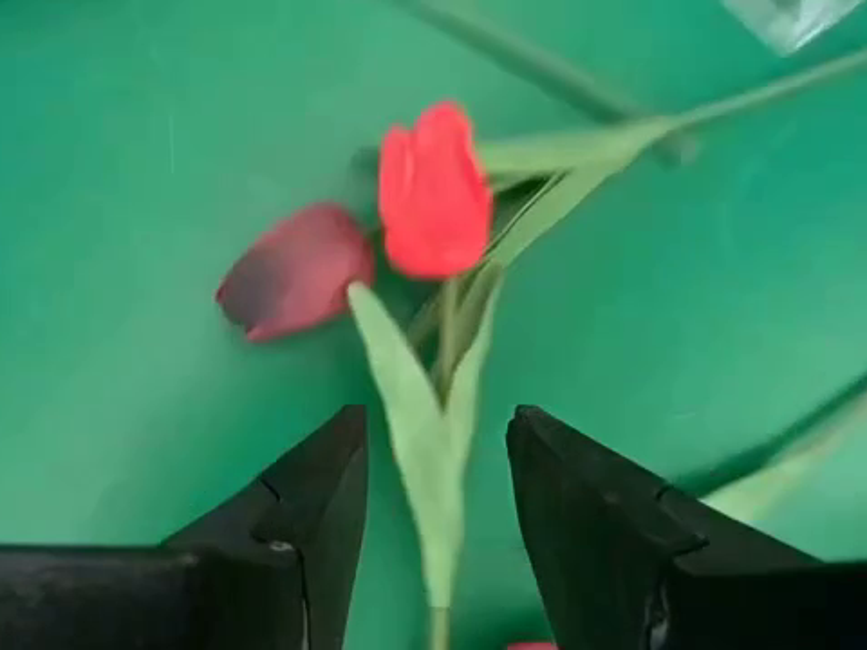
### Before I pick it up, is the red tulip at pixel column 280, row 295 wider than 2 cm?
yes

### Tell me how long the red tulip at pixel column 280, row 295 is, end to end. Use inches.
Best guess, 1.7 in.

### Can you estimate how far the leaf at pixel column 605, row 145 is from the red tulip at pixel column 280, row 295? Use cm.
Somewhere around 11.4 cm.

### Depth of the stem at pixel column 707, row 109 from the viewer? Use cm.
21.4 cm from the camera.

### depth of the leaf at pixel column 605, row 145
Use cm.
That's 18.5 cm.

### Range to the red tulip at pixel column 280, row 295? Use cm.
About 16.4 cm from the camera.

